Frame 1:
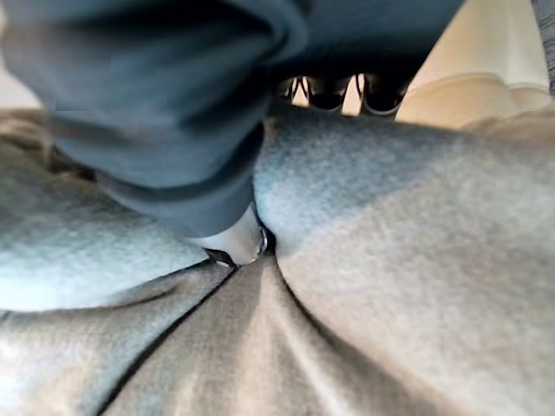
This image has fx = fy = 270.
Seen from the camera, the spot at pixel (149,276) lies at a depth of 7.8 cm.
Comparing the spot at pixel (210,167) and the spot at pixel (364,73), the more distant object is the spot at pixel (364,73).
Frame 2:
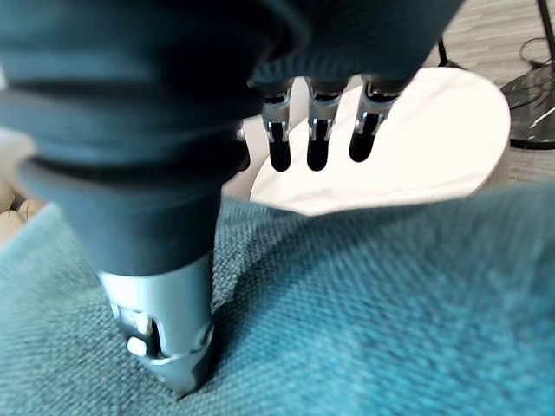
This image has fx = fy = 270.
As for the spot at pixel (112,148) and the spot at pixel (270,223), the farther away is the spot at pixel (270,223).
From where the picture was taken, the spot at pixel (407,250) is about 6.9 cm away.
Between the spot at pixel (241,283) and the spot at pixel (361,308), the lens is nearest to the spot at pixel (361,308).
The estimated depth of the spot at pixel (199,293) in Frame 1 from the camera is 9.0 cm.
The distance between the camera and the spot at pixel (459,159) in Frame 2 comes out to 44.5 cm.
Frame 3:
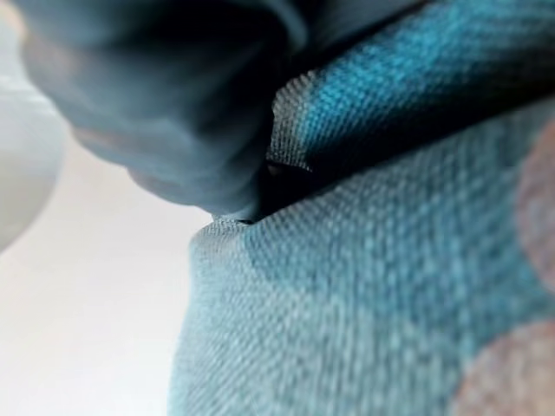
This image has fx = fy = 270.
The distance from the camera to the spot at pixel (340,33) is 6.3 cm.
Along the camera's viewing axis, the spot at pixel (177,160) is 7.1 cm out.
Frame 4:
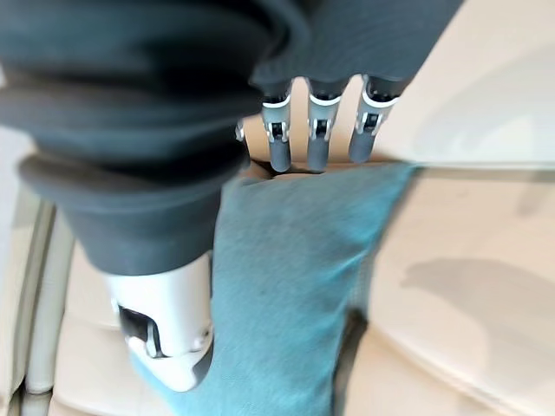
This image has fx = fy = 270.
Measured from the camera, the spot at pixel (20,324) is 57.8 cm away.
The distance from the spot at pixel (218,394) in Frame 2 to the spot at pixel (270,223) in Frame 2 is 5.7 cm.
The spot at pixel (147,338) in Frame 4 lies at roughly 7.9 cm from the camera.
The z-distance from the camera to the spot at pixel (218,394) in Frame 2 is 8.0 cm.
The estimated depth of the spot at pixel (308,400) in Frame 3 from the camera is 6.6 cm.
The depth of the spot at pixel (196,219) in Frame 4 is 6.3 cm.
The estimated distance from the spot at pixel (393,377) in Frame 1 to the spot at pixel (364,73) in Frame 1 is 8.5 cm.
